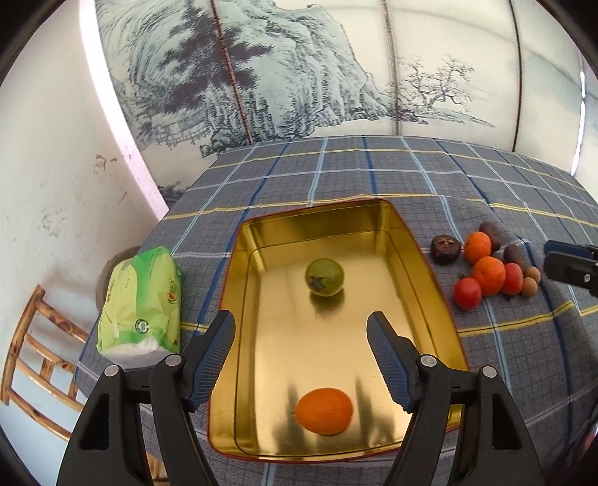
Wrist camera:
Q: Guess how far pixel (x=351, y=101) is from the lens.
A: 58.8 centimeters
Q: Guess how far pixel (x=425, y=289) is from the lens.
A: 17.9 centimeters
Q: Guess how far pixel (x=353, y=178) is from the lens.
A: 38.8 centimeters
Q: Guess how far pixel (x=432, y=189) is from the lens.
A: 33.4 centimeters
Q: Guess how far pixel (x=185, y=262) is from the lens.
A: 30.4 centimeters
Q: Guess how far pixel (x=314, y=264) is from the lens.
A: 21.5 centimeters
